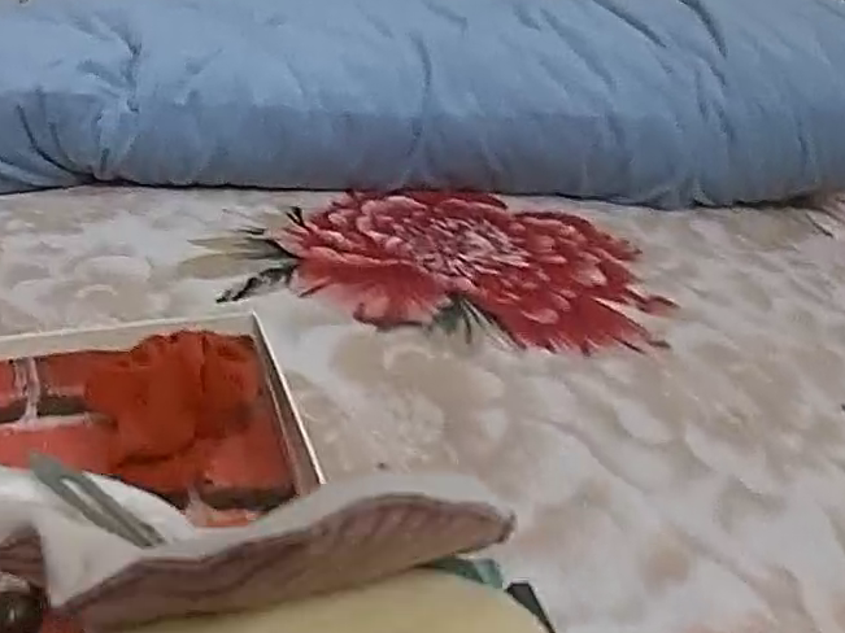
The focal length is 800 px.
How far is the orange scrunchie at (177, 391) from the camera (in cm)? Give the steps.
Actual span ≈ 6.3 cm
Edge pixels: (112, 432), (257, 387)
Span in pixels = √((257 - 112)² + (432 - 387)²) = 152 px
Distance from the camera = focal length × actual span / span in pixels = 800 × 6.3 / 152 = 33.2 cm
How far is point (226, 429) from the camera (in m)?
0.34
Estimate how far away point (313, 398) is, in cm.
39.5
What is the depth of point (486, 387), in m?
0.39
